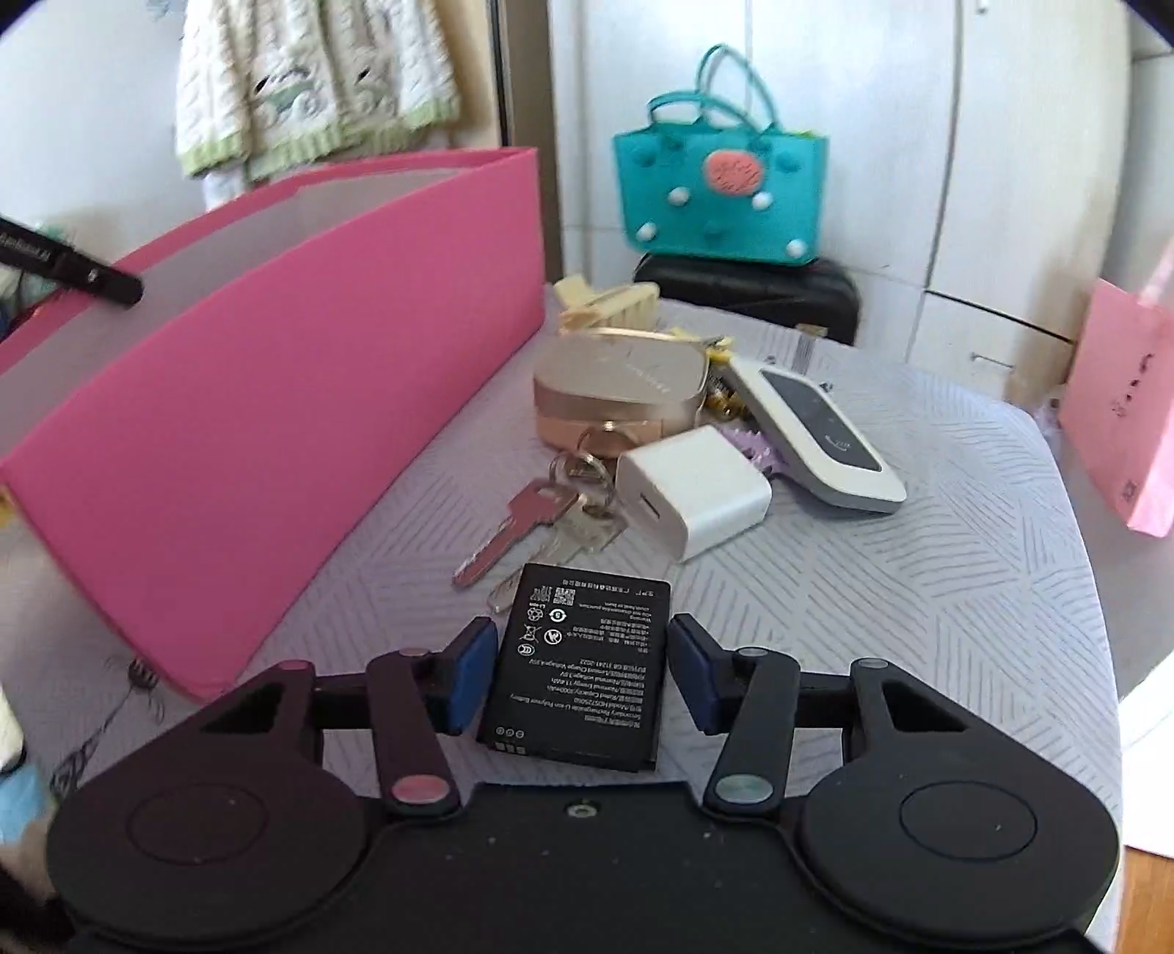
The span of the white charger block from edge to edge is 5 cm.
The width of the black battery is 4 cm.
From the camera's viewpoint, the farther of the black battery and the pale patterned cloth is the pale patterned cloth.
Of the white charger block and the rose-gold case, the camera is farther from the rose-gold case.
